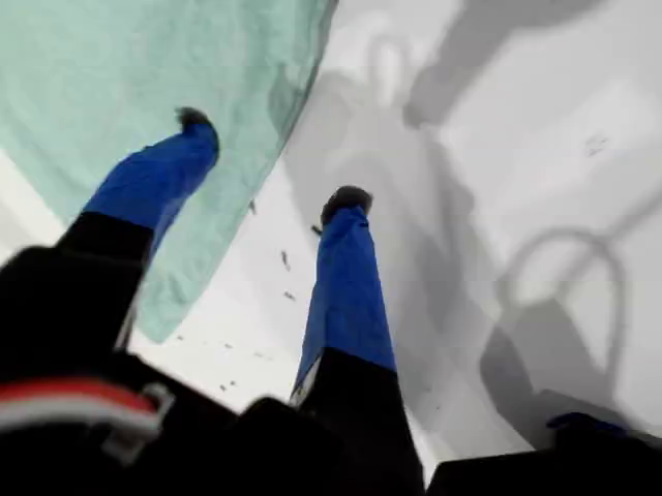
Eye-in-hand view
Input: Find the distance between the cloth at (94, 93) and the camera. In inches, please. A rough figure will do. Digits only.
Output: 11
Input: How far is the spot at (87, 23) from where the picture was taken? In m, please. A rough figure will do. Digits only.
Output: 0.25
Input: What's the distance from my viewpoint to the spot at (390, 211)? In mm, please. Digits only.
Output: 223
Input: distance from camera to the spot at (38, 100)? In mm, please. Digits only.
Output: 298
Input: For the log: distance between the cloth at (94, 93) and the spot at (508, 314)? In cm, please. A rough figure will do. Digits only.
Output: 24
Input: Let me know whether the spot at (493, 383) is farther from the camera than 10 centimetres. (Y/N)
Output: Y
